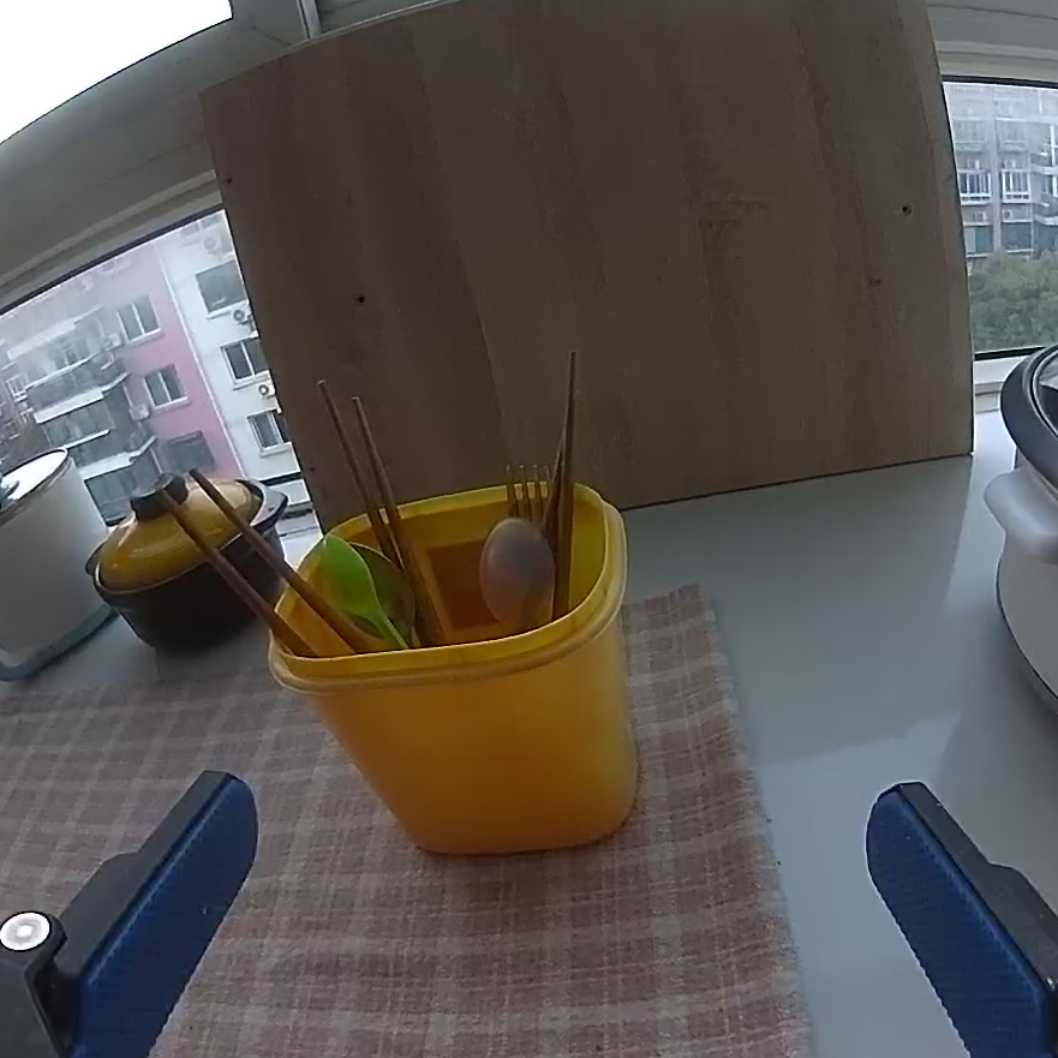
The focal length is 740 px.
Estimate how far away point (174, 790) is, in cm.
41.7
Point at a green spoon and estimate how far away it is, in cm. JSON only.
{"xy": [346, 575], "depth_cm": 32.7}
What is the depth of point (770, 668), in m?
0.409
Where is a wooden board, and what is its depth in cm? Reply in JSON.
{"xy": [693, 174], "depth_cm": 46.5}
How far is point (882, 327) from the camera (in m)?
0.509
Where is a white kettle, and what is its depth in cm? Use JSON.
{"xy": [19, 597], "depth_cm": 53.7}
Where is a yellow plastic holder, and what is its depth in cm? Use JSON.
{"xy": [492, 743], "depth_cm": 28.0}
